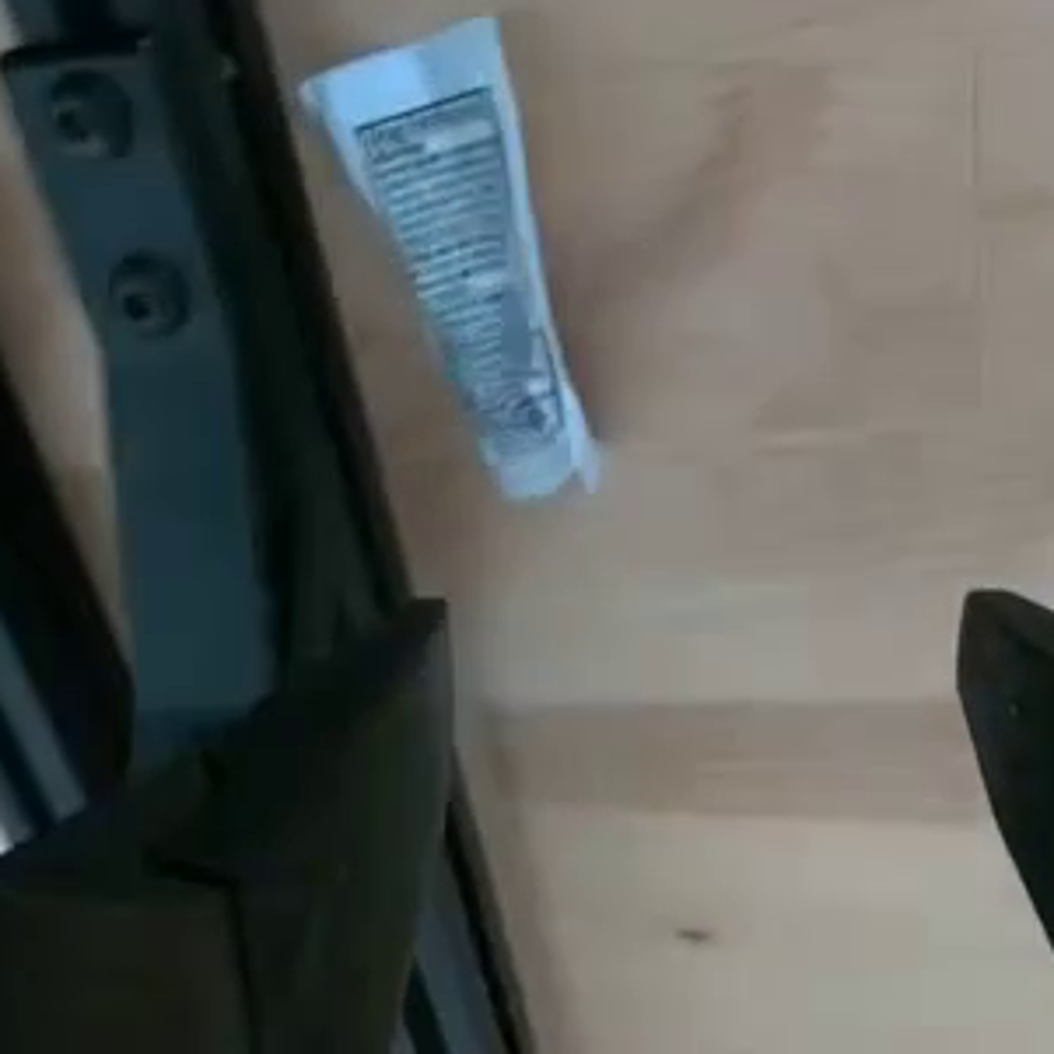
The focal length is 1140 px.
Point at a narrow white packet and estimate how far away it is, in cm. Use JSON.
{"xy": [463, 250], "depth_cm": 14.1}
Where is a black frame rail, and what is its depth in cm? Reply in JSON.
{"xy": [166, 320], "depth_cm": 12.5}
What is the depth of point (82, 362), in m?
0.163
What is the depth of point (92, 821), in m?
0.065
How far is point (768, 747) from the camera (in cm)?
17.4
